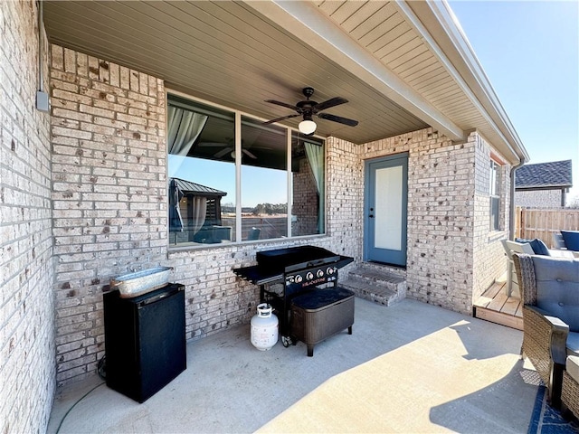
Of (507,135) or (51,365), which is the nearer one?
(51,365)

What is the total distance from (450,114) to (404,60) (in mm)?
1583

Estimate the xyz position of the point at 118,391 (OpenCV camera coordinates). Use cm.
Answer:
(-145, 148, 206)

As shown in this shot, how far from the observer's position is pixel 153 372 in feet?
6.61

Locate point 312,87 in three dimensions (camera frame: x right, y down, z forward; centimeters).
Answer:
(26, -148, 277)

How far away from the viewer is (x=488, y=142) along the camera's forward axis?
4395 mm

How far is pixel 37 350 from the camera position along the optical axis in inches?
59.6

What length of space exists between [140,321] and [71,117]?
1.91 metres

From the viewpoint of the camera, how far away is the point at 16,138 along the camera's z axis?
123 cm

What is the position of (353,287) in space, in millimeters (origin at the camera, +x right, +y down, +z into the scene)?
(1176, 1292, 4473)

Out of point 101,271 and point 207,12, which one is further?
point 101,271

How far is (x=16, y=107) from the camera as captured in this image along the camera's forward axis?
123 cm

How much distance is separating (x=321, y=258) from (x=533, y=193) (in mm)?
15609

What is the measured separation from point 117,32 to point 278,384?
128 inches

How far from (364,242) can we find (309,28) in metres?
4.27

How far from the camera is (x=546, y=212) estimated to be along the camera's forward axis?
25.1ft

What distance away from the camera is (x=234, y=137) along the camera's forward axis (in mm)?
3436

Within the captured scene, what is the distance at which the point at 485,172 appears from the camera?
4176 millimetres

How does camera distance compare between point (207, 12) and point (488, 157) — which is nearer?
point (207, 12)

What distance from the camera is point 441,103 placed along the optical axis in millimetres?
2961

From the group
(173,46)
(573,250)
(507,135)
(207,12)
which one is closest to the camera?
(207,12)

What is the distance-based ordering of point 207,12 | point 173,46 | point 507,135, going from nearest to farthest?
point 207,12, point 173,46, point 507,135

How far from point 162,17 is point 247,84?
1.05m
